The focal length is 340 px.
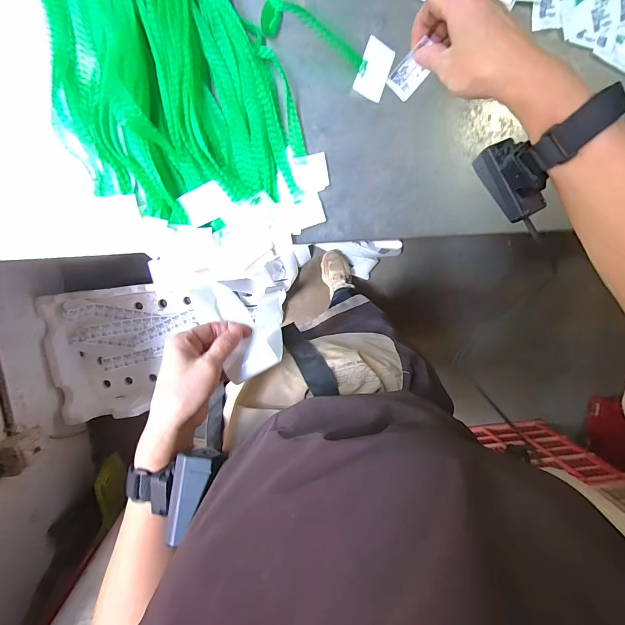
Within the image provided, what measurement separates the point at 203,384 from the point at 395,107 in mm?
395

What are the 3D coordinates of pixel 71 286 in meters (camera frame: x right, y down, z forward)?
(-0.889, -0.095, 1.246)

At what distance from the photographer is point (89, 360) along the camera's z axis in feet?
4.134

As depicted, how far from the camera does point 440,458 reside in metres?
0.203

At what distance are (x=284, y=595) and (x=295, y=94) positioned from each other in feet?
1.560

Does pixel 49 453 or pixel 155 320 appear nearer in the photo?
pixel 49 453

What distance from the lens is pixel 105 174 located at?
1.308 ft

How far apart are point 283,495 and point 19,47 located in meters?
1.057

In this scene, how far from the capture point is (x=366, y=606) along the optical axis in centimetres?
14.9

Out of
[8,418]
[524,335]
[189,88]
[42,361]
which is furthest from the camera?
[524,335]

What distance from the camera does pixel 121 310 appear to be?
1.241 meters

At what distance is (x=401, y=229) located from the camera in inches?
18.20

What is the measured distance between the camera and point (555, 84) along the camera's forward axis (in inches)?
9.24

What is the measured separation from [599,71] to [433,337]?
40.75 inches

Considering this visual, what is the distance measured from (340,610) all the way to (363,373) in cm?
23.7

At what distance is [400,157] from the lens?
0.440 m

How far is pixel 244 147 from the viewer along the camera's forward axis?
0.397 m

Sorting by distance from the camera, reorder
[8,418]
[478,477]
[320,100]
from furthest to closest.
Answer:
1. [8,418]
2. [320,100]
3. [478,477]

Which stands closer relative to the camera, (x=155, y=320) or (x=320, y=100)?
(x=320, y=100)

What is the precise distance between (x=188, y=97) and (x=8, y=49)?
2.286ft

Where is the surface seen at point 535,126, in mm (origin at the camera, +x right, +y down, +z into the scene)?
(169, -141, 256)

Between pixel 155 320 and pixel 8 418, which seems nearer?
pixel 8 418

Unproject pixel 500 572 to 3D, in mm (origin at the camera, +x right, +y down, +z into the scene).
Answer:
(79, 109, 142)
